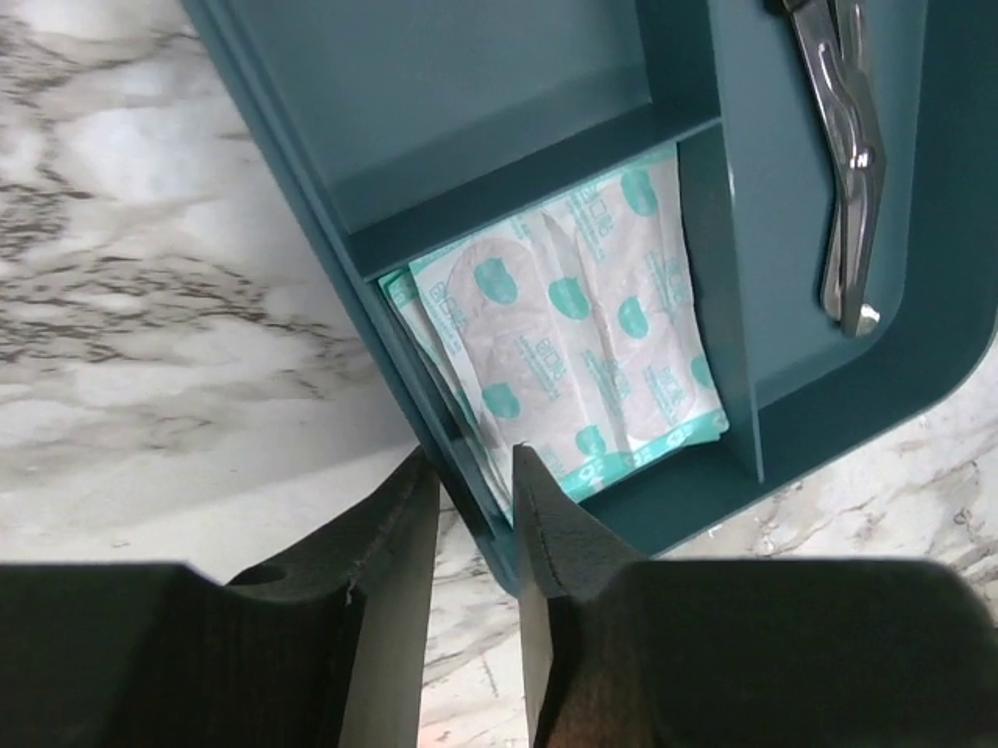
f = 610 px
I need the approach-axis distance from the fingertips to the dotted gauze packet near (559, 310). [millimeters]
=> 25
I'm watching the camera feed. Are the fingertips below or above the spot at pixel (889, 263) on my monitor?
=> below
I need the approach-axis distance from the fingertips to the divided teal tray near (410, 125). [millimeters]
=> 35
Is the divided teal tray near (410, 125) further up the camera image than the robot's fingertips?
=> yes
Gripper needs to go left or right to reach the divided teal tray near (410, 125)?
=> left
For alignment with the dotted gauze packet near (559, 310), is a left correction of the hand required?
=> no
